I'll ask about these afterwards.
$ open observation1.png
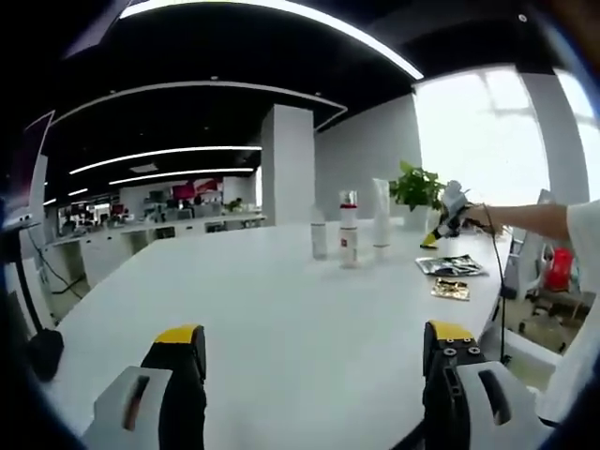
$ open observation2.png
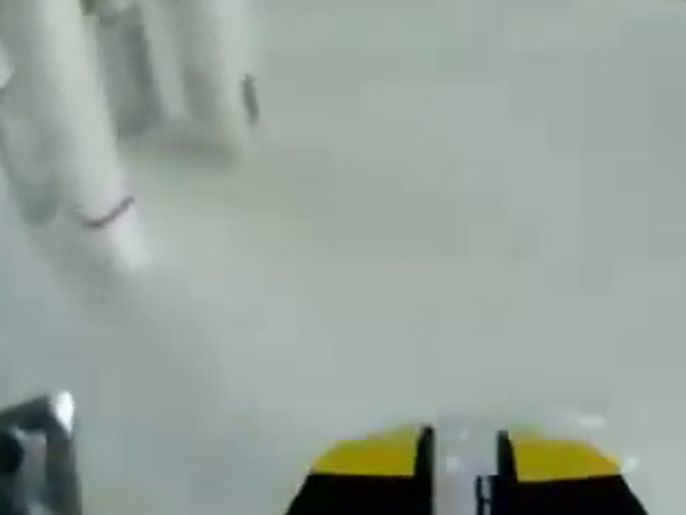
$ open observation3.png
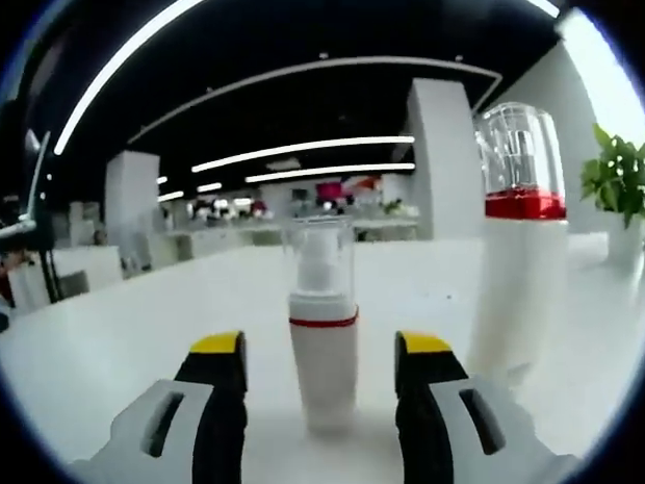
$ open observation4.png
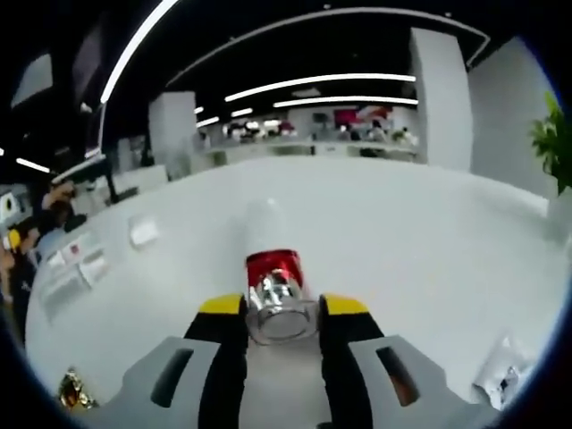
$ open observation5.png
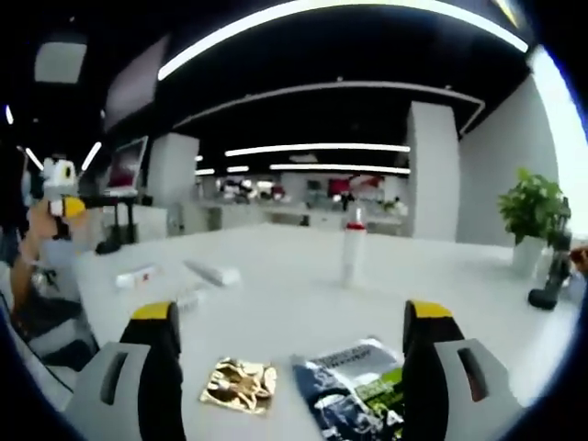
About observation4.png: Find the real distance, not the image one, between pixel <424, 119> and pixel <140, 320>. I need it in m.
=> 3.008 m
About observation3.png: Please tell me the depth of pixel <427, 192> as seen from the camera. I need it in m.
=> 2.332 m
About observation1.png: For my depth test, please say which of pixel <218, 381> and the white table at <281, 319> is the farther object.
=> the white table at <281, 319>
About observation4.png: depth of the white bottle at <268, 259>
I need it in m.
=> 0.113 m
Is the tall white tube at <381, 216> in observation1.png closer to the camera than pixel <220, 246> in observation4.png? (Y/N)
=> N
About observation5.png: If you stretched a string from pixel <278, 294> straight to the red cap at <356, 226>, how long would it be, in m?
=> 0.193 m
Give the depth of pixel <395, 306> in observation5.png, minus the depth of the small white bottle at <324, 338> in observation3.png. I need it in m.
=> 0.202 m
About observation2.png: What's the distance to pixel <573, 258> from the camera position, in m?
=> 0.186 m
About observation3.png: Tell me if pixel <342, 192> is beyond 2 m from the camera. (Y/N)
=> Y
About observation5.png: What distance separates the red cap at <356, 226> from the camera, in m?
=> 0.363 m
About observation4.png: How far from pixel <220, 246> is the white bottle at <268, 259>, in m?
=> 0.114 m
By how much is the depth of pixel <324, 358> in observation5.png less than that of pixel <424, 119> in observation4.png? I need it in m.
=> 1.673 m
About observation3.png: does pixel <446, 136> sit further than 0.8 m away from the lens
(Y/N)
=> Y
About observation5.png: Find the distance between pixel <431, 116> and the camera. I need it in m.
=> 2.120 m
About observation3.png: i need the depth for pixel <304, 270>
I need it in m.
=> 0.087 m
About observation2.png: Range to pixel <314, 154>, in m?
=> 0.265 m
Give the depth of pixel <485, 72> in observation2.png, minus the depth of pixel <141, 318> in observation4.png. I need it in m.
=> 0.234 m
